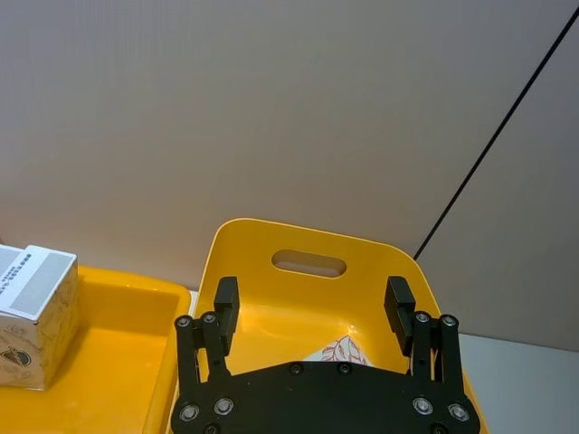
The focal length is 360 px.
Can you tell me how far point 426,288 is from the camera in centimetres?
33.5

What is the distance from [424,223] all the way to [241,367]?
0.230 m

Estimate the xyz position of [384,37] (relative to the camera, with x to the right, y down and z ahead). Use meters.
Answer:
(0.065, -0.124, 0.243)

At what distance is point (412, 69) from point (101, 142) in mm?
252

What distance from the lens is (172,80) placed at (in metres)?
0.261

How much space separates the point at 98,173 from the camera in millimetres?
310

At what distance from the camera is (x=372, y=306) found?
401 mm

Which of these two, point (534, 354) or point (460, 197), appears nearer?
point (460, 197)

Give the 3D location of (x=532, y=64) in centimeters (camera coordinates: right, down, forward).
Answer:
(17.4, -11.0, 25.3)

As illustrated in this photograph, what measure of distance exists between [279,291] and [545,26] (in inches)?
12.66

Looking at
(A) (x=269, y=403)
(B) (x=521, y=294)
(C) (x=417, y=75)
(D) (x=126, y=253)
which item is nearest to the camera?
(A) (x=269, y=403)

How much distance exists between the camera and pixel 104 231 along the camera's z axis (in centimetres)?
35.3

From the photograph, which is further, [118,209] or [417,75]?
[118,209]

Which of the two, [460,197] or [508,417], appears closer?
[460,197]

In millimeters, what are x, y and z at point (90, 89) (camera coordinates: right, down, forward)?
(-151, -96, 265)

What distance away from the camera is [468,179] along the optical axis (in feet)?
1.037

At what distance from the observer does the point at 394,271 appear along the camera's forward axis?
1.220ft

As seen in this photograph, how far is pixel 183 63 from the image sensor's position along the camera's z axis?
25.4cm

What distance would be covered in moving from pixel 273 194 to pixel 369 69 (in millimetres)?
133

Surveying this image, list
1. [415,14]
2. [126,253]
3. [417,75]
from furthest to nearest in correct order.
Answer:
[126,253] → [417,75] → [415,14]

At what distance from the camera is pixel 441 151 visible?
0.299 metres

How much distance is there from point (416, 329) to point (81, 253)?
0.355 metres

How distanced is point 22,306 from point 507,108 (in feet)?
1.231
